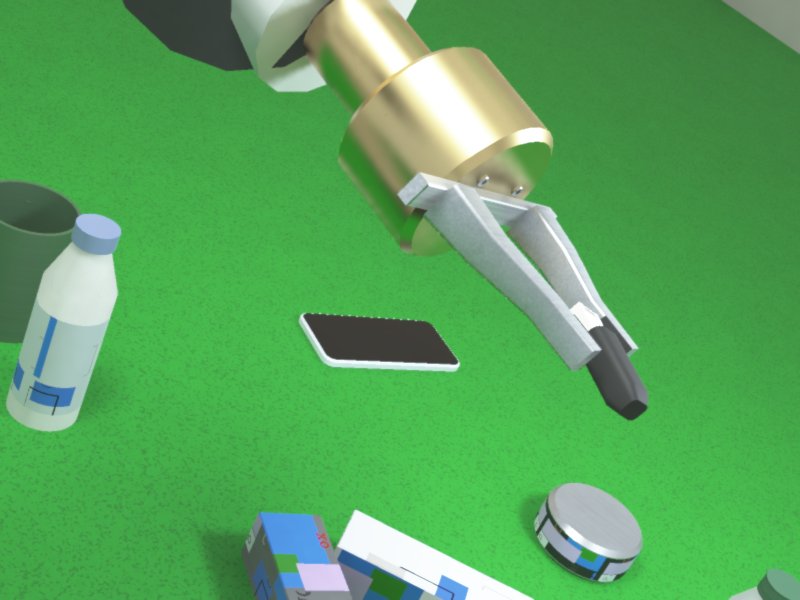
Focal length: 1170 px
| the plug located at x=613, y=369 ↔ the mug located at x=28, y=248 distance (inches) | 22 |
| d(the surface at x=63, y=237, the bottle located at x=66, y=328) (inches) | 4 |
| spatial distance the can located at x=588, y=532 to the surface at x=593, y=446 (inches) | 8 |
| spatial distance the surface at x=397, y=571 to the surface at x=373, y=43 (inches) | 17 |
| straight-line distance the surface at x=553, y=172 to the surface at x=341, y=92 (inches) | 50 |
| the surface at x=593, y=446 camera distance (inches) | 44 |
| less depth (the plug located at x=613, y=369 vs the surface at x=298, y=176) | plug located at x=613, y=369 |
